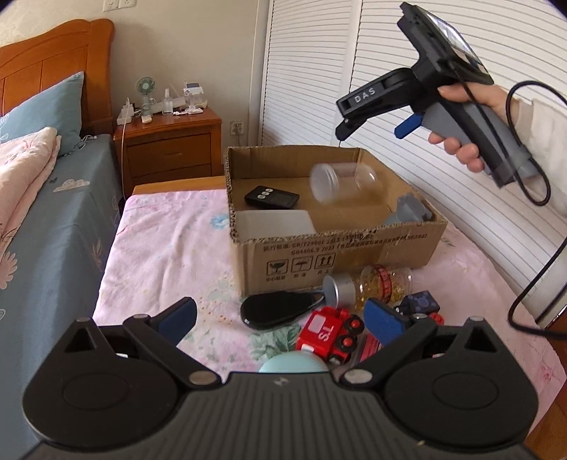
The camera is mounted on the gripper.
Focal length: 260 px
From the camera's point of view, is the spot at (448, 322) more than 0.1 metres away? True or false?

true

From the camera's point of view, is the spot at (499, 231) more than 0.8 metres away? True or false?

false

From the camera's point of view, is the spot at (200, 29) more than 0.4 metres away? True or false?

true

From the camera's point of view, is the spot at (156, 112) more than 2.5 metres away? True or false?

false

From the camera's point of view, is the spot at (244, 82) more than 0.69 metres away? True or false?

true

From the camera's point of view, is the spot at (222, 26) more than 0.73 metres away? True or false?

true

